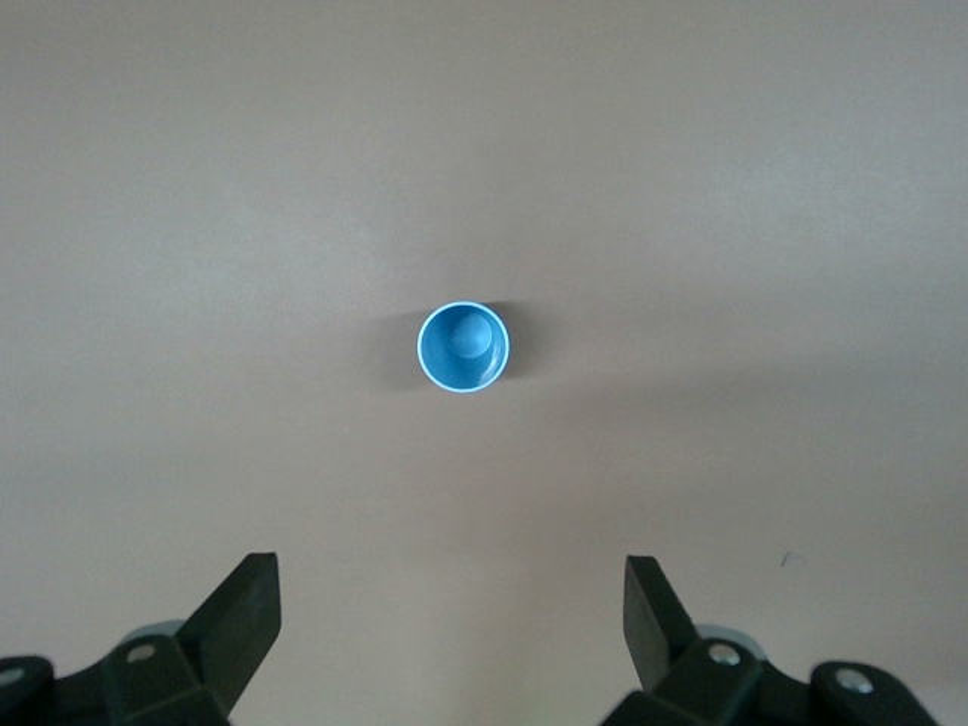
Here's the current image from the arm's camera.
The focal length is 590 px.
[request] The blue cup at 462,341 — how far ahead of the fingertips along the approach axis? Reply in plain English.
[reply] Looking down the gripper's axis, the fingertips are behind the blue cup at 462,341 by 43.2 centimetres.
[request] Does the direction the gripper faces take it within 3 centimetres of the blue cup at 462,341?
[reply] No
